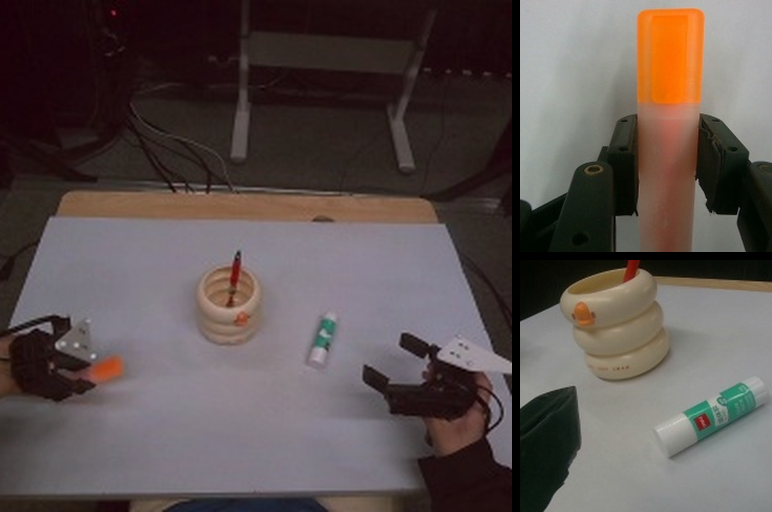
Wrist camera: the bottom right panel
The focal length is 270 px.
- Say whether the ringed holder at pixel 618,332 is located less than 0.1 m from the camera that shot this. Yes or no?
- No.
- Say whether the glue stick at pixel 710,415 is located less than 0.3 m from the camera that shot this. Yes or no?
- Yes.
- Say whether the red pen at pixel 631,264 is located less than 0.6 m from the camera that shot this. Yes or no?
- Yes.
- Say whether pixel 562,303 is located less than 0.1 m from the camera that shot this. Yes or no?
- No.
- Say whether pixel 747,491 is located less than 0.08 m from the camera that shot this. Yes or no?
- No.
